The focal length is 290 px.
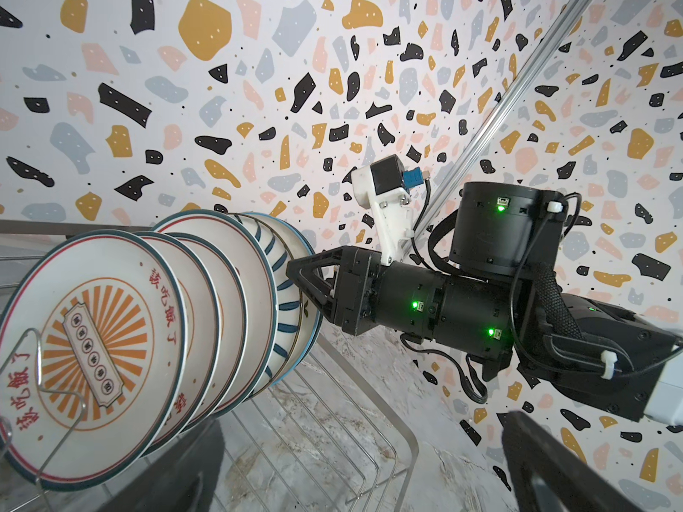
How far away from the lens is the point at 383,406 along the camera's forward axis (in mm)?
350

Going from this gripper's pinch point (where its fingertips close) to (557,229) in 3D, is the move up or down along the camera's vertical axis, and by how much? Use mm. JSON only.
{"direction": "up", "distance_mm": 72}

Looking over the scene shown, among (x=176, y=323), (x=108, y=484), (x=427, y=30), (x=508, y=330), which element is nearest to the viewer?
(x=508, y=330)

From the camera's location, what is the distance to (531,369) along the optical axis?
187 mm

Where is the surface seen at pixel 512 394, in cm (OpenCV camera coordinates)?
(39.6, 29.9, 61.8)

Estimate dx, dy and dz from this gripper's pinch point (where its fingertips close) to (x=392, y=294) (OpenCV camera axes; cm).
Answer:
(3.7, -2.4, 14.6)

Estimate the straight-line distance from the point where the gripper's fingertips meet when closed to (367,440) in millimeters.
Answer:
413

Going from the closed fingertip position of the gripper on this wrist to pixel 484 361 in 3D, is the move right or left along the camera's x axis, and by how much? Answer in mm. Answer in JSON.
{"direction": "right", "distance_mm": 109}

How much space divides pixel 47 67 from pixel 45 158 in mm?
100

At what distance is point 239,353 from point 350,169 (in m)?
0.46

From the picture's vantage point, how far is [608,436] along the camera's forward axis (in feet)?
1.65

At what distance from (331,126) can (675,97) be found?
0.69 metres

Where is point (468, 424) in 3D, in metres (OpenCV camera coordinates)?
(0.316, 0.390, 0.668)

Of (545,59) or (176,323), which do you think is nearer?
(176,323)

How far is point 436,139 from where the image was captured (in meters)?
0.70

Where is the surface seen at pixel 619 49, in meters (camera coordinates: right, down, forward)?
(0.615, -0.425, 0.610)

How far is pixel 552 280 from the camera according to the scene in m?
0.19

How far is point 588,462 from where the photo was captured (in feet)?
1.69

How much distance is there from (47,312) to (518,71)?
954 millimetres

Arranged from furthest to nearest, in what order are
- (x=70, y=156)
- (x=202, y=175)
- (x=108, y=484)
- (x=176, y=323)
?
1. (x=202, y=175)
2. (x=70, y=156)
3. (x=108, y=484)
4. (x=176, y=323)

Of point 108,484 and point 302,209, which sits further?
point 302,209

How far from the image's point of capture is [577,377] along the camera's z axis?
171 mm

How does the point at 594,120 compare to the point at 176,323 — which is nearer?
the point at 176,323

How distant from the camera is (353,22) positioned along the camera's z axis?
471mm

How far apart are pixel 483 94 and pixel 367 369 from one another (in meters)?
0.67

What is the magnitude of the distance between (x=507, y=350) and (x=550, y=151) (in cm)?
67.3

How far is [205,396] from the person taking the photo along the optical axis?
0.810 ft
